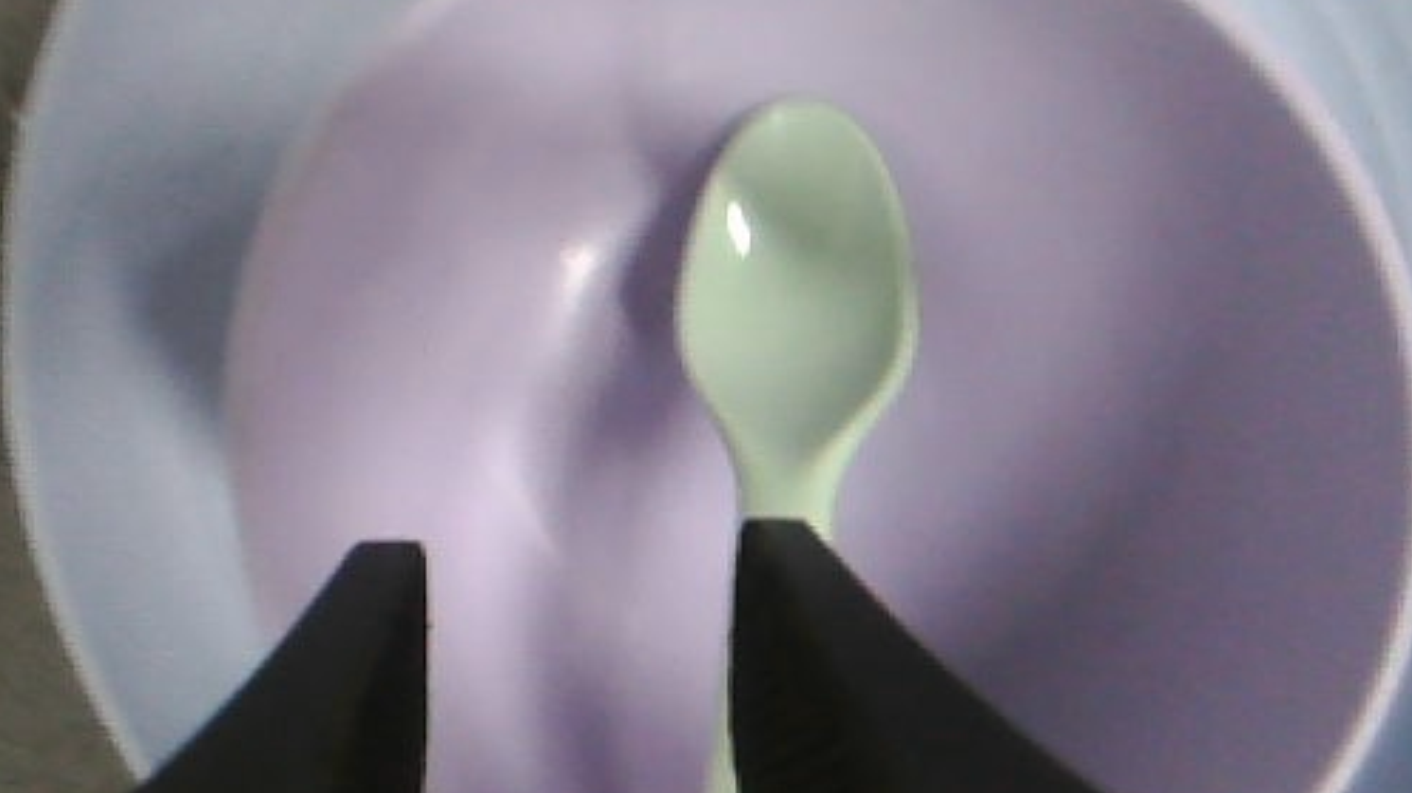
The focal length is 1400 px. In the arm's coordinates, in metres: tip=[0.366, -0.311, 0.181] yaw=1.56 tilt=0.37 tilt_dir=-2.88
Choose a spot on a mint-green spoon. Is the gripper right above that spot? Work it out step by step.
Mint-green spoon: pixel (796, 314)
Where the gripper would land: (629, 453)
Gap right in the picture ~ 0.024 m
Gap up in the picture ~ 0.022 m
Picture right, in the arm's axes = (cos(yaw), sin(yaw)) = (cos(1.56), sin(1.56)) = (0.011, 1.000)
Picture up, in the arm's axes = (-sin(yaw), cos(yaw)) = (-1.000, 0.011)
Move = gap right * picture right + gap up * picture up = 0.024 * (0.011, 1.000) + 0.022 * (-1.000, 0.011) = (-0.022, 0.024) m
Target = tip + move = (0.366, -0.311) + (-0.022, 0.024) = (0.344, -0.287) m
Length of the move = sqrt((-0.022)**2 + 0.024**2) = 0.033 m
Lined up (within 0.02 m)? 0.033 >= 0.02, so no
